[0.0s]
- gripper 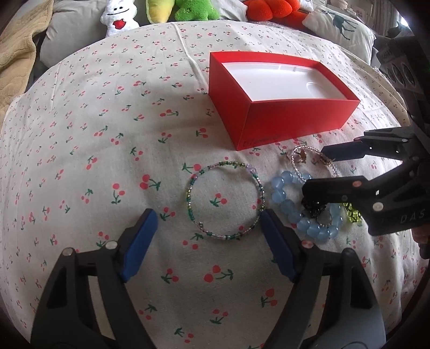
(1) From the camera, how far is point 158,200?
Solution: approximately 4.5 inches
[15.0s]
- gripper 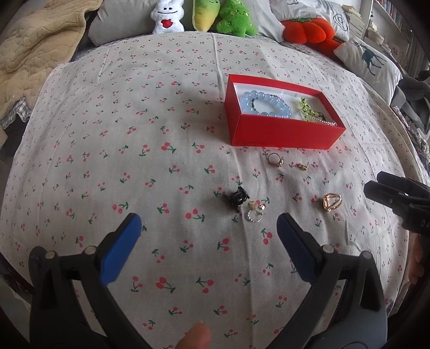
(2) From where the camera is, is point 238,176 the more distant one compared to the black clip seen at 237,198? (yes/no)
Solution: yes
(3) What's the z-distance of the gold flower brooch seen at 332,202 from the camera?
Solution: approximately 6.9 inches
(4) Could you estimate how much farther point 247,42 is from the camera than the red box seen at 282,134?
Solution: approximately 6.3 inches
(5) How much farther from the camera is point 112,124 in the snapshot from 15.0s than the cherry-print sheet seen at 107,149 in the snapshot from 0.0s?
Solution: 3.1 inches
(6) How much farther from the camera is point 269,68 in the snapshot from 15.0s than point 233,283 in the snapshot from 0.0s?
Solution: 9.2 inches
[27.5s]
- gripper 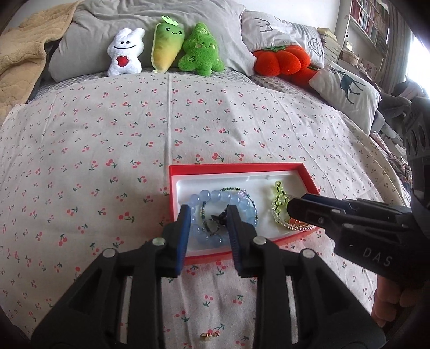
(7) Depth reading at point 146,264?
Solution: approximately 2.4 inches
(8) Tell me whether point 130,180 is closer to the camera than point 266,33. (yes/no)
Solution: yes
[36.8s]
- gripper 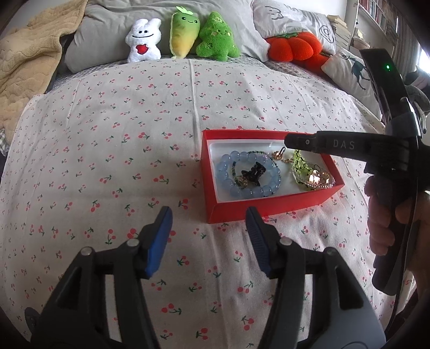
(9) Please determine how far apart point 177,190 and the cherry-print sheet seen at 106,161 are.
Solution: approximately 4.5 inches
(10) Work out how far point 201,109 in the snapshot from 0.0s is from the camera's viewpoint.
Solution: approximately 6.7 inches
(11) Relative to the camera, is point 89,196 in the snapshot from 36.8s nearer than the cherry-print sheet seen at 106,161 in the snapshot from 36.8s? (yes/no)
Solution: yes
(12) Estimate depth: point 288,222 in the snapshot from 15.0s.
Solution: approximately 3.5 inches
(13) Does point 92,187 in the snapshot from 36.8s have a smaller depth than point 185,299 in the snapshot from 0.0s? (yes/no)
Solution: no
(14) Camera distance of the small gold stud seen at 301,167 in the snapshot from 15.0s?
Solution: approximately 7.9 inches
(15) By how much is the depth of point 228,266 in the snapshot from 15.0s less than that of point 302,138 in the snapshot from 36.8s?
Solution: 0.8 inches
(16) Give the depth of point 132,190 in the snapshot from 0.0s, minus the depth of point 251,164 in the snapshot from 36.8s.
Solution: -2.7 inches
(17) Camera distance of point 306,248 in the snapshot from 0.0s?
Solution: approximately 2.5 inches
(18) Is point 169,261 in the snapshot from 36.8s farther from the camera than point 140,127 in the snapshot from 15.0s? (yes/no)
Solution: no
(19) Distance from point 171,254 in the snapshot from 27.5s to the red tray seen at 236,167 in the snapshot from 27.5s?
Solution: approximately 5.1 inches
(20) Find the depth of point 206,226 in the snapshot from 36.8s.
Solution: approximately 6.9 inches
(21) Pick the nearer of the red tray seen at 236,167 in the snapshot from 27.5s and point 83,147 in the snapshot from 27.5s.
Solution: the red tray seen at 236,167 in the snapshot from 27.5s
